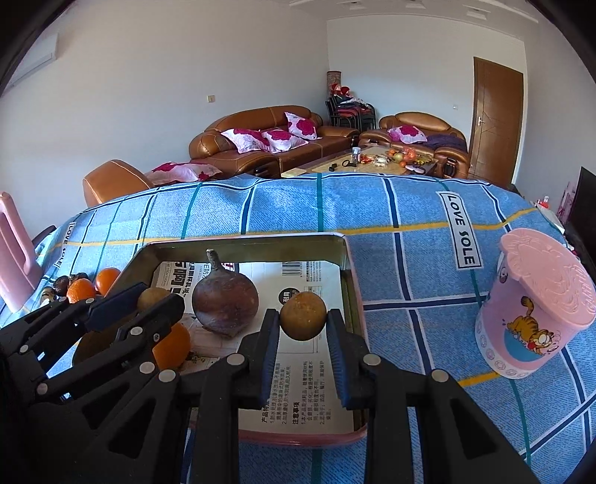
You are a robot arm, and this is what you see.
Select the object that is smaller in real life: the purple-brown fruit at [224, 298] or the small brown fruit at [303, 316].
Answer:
small brown fruit
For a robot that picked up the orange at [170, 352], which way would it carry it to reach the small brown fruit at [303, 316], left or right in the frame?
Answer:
right
